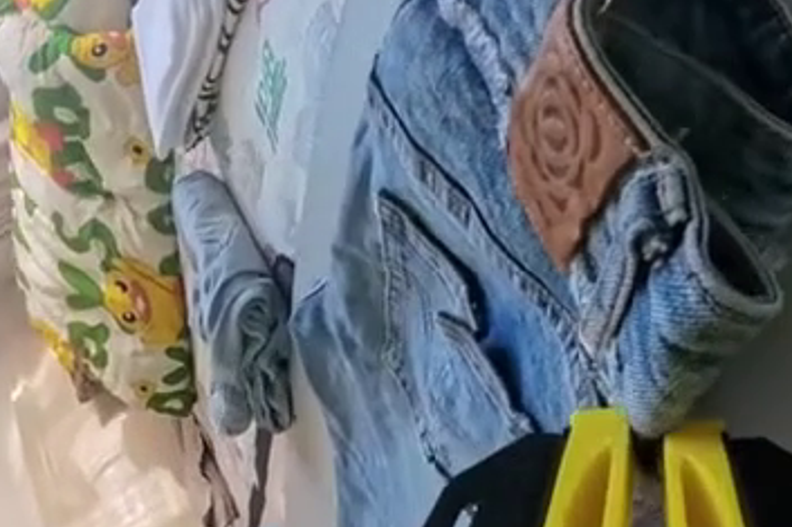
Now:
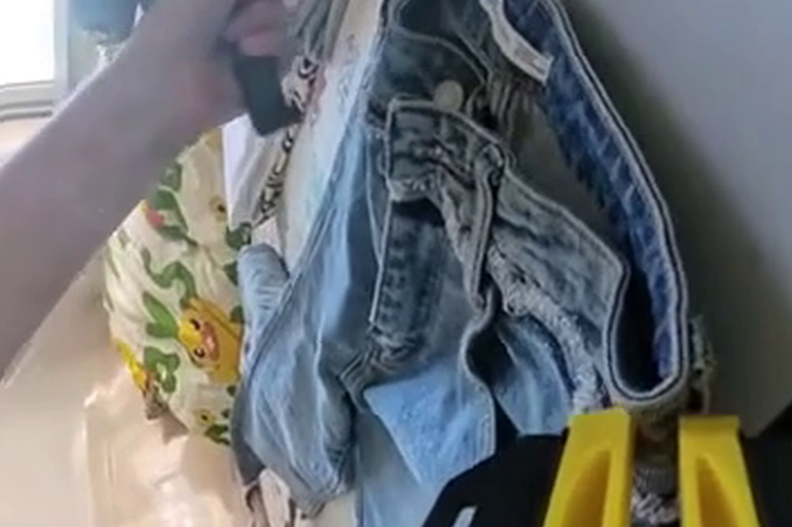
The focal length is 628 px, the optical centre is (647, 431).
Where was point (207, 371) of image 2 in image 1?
[140, 336]
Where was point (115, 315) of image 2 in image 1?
[31, 293]
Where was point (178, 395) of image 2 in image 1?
[111, 370]
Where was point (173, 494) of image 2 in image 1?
[119, 479]
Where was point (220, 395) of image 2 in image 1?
[159, 360]
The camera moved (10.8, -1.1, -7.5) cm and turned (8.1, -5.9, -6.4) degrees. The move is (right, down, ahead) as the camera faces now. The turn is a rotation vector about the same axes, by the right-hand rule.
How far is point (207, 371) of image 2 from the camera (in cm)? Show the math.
Same point in image 1: (140, 336)
Lens distortion: too large to triangulate
Estimated depth: about 125.8 cm
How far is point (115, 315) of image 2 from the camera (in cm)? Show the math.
Same point in image 1: (31, 293)
Lens distortion: too large to triangulate
Estimated depth: about 125.4 cm
